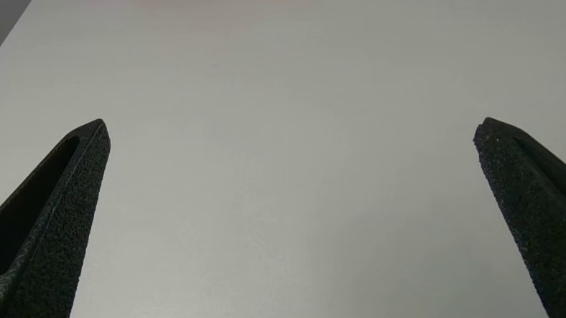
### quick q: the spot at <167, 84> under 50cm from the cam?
yep

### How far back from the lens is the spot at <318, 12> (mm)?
403mm

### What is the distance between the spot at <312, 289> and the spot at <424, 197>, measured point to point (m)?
0.081m

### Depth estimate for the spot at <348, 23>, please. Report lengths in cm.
38.6cm

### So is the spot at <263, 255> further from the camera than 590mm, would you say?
nope

